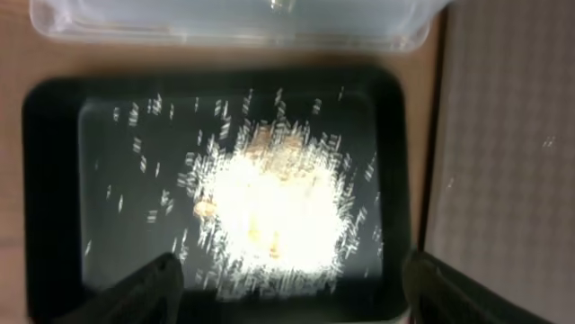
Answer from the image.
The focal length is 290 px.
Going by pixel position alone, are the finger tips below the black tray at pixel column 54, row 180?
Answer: yes
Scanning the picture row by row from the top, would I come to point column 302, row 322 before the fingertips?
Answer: no
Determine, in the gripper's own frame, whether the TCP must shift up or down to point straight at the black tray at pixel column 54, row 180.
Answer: down
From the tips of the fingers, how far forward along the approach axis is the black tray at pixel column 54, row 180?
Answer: 119 millimeters
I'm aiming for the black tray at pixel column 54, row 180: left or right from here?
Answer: left
